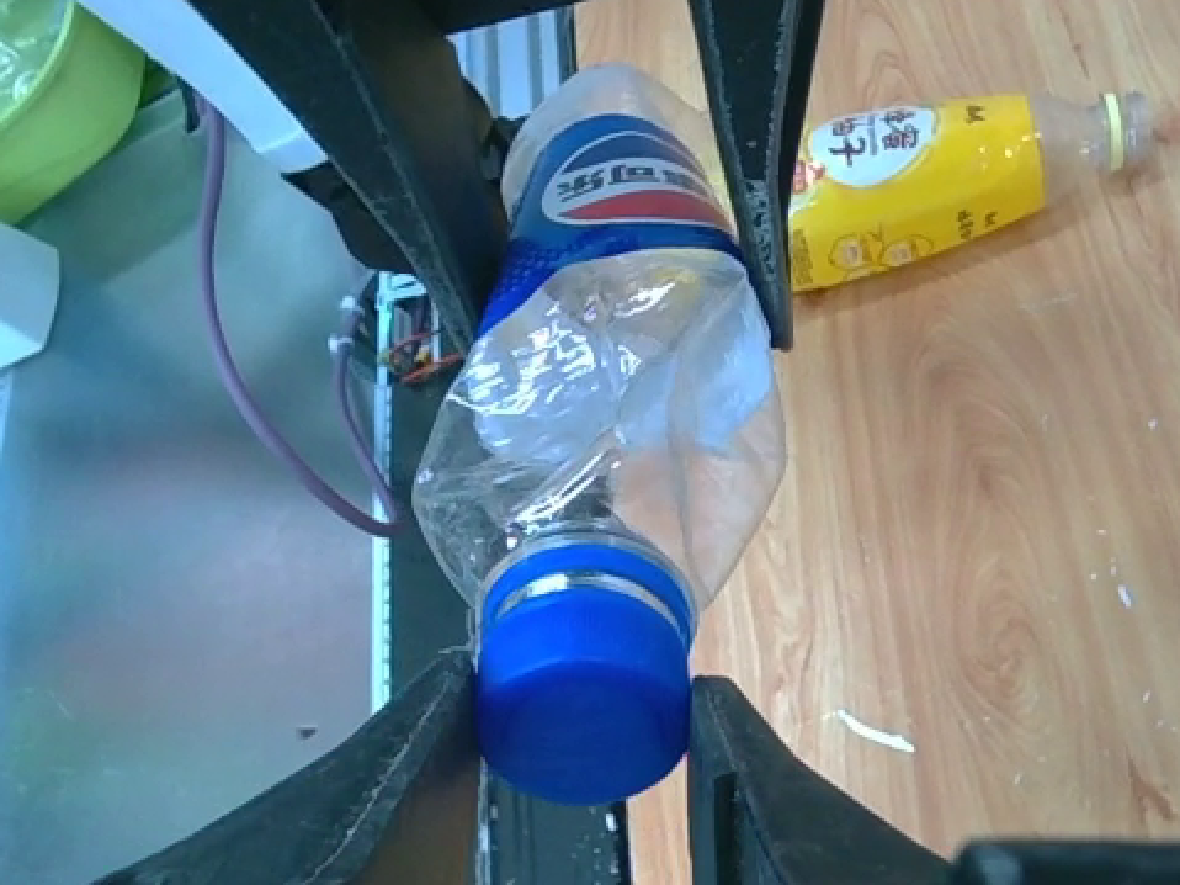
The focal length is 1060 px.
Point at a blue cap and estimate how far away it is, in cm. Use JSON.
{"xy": [587, 607], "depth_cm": 13.8}
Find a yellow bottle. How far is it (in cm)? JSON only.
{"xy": [915, 176], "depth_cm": 43.4}
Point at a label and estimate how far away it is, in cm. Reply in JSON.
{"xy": [617, 198], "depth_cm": 21.3}
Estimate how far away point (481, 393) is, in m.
0.192
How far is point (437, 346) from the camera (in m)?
0.590
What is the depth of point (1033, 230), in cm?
45.7
